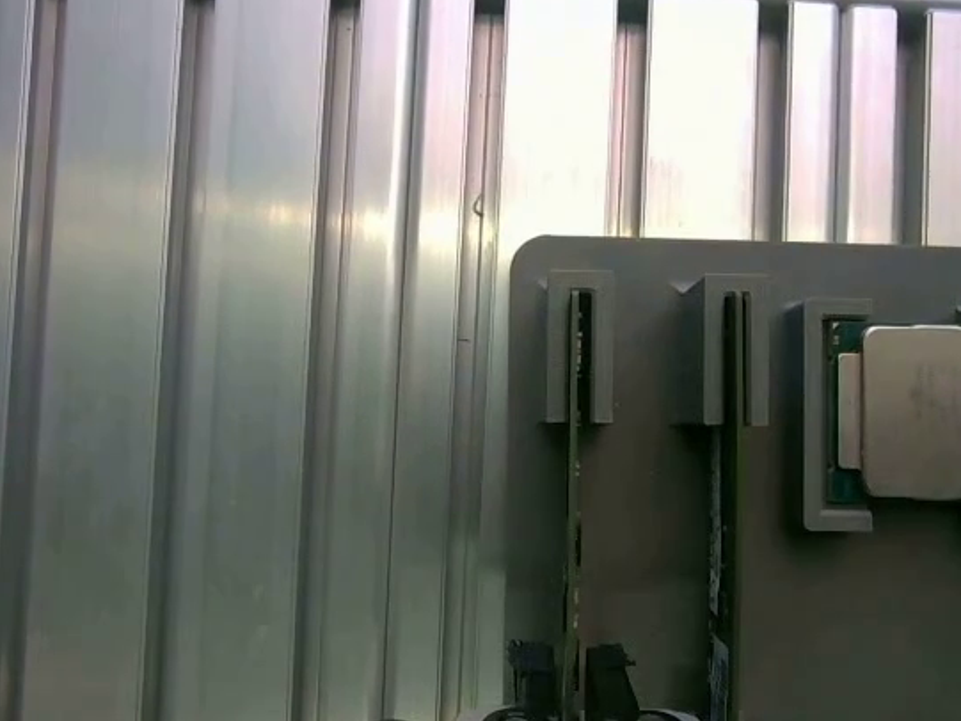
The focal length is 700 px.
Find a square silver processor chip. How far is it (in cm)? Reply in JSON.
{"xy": [935, 412], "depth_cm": 17.1}
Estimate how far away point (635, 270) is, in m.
0.185
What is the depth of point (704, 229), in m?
0.191
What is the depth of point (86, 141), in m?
0.186
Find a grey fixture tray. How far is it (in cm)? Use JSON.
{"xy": [652, 576], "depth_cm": 18.1}
